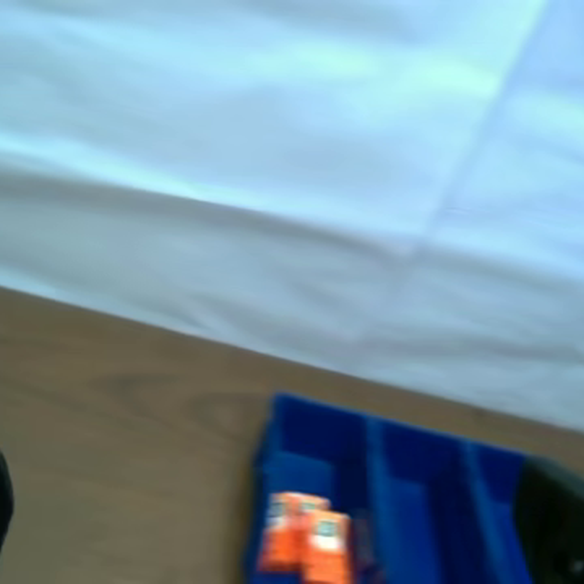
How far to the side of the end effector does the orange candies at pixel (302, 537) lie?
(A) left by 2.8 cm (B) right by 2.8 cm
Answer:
(B)
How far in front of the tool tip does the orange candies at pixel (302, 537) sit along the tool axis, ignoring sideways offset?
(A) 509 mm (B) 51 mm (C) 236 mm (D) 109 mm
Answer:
(C)
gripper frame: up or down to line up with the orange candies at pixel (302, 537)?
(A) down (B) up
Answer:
(A)
